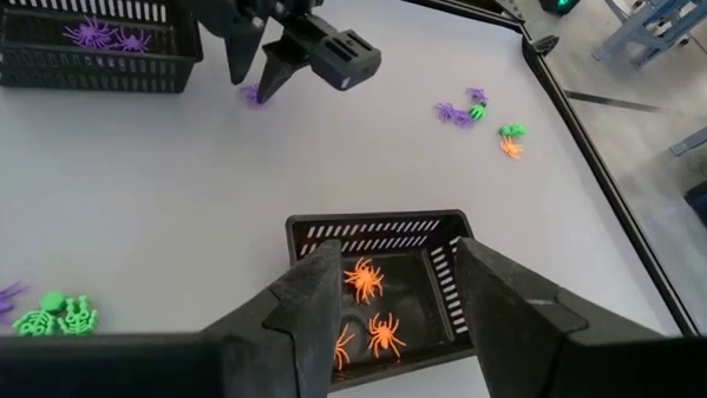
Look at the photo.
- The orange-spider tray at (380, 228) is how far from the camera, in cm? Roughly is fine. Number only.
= 30
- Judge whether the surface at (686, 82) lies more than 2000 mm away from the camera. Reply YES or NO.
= YES
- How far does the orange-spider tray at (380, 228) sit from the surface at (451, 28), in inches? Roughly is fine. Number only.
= 15
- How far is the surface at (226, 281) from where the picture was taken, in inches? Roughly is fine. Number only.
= 11
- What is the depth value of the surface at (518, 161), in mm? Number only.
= 448
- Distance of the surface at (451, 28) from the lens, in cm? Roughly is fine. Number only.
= 55
